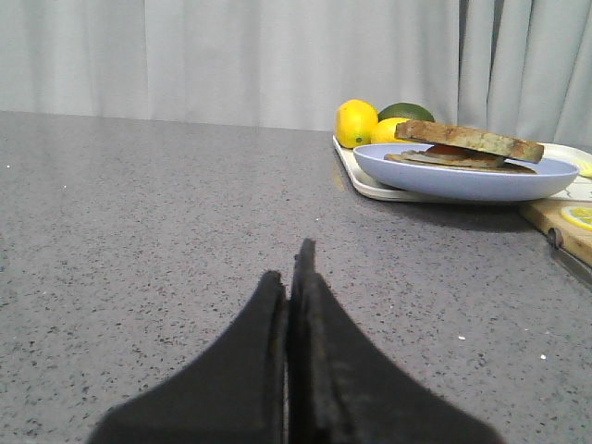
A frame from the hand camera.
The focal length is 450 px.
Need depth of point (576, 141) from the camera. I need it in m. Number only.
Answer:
0.817
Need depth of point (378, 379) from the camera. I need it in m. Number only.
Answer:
0.071
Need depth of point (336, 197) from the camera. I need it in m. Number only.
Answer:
0.469
